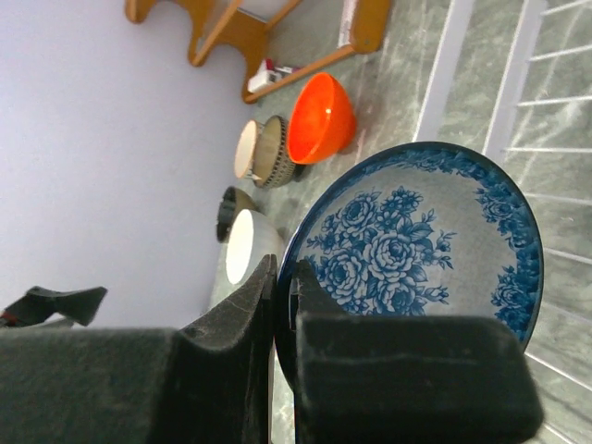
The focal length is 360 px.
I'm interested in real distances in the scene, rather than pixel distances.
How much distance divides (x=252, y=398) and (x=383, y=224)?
0.110 m

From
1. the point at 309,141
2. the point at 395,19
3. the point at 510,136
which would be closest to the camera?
the point at 510,136

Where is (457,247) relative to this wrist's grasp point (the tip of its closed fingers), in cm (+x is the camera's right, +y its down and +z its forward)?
(7.5, -0.4, 1.8)

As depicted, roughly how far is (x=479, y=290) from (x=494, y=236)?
0.086ft

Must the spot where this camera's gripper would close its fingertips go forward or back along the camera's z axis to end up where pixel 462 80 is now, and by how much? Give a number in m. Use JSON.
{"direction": "forward", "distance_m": 0.163}

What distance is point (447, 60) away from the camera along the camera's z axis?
0.189 metres

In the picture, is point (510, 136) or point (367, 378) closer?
point (367, 378)

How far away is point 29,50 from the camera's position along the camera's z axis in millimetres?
698

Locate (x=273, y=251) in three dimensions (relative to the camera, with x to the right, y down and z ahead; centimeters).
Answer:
(-4.4, 4.7, 54.4)

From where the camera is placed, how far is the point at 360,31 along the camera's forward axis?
425 millimetres

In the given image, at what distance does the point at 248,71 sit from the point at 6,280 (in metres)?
0.693

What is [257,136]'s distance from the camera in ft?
2.115

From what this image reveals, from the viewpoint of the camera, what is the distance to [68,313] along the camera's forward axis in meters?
0.547

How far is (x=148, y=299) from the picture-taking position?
0.883m

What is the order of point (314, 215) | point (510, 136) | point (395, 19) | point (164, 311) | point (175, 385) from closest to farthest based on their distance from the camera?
point (175, 385) → point (314, 215) → point (510, 136) → point (395, 19) → point (164, 311)

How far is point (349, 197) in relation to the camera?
0.503ft

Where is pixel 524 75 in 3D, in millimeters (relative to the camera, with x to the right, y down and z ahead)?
(130, -85, 211)

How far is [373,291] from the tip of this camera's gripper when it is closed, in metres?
0.038

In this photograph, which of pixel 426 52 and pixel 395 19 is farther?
pixel 395 19

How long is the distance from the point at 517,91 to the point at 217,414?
235mm

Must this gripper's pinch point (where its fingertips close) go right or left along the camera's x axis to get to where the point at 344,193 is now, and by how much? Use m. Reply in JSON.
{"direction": "right", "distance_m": 0.020}

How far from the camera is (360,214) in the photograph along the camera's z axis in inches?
6.19

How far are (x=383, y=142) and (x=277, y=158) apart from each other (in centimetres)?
16.9

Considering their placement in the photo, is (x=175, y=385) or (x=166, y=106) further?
(x=166, y=106)

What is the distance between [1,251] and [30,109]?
0.295m

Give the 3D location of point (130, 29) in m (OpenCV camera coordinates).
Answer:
(-0.363, -0.401, 0.758)

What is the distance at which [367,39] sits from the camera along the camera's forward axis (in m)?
0.429
